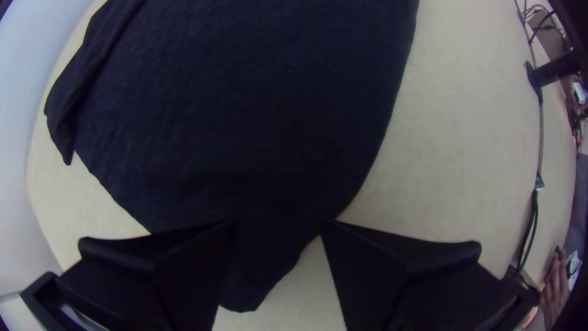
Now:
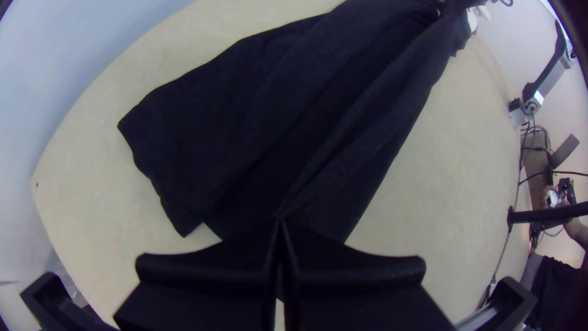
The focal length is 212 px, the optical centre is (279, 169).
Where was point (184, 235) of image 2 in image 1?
[67, 164]
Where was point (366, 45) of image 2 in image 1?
out of view
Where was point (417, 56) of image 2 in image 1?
out of view
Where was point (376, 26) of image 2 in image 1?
out of view
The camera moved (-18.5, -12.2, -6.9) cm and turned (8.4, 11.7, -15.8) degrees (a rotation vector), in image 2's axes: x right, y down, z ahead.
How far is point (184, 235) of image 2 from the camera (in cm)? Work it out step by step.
Same point in image 1: (67, 164)
Lens distortion: too large to triangulate
Depth by eye ≈ 17.7 cm
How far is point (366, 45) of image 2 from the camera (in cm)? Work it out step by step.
Same point in image 1: out of view, so can't triangulate
Depth by eye ≈ 23.3 cm
